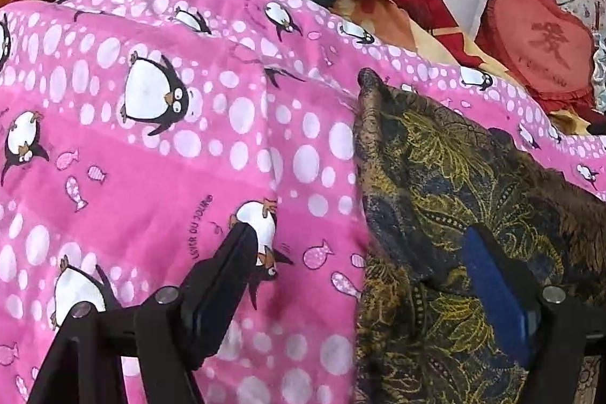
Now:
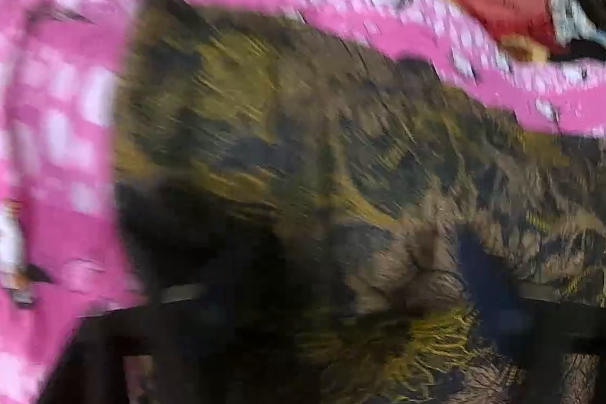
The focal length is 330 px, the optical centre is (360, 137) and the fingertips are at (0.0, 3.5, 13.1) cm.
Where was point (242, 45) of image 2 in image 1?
[415, 117]
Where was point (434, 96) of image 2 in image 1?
[515, 159]
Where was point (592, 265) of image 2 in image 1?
out of view
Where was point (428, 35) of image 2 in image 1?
[503, 111]
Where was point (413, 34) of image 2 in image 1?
[494, 110]
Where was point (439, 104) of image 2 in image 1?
[520, 165]
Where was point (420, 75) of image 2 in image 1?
[505, 144]
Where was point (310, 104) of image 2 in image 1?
[459, 158]
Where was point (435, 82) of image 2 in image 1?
[514, 149]
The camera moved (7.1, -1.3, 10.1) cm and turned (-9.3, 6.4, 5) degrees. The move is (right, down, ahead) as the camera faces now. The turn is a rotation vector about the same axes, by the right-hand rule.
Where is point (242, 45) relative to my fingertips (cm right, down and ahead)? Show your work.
Same point in image 1: (415, 117)
Lens distortion: too large to triangulate
Depth ~ 14.4 cm
Right of the camera ~ -5.5 cm
Down from the camera ~ -4.4 cm
From the fingertips = (right, down, depth) - fingertips = (-5.5, -4.4, 14.4) - (0.0, 3.5, 13.1) = (-5.5, -7.9, 1.3) cm
Would closing now pinch that exact spot? no
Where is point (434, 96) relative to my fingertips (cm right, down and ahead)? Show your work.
Same point in image 1: (515, 159)
Lens distortion: too large to triangulate
Depth ~ 21.7 cm
Right of the camera ~ 5.0 cm
Down from the camera ~ -2.8 cm
From the fingertips = (right, down, depth) - fingertips = (5.0, -2.8, 21.7) - (0.0, 3.5, 13.1) = (5.0, -6.3, 8.6) cm
Would closing now pinch that exact spot? no
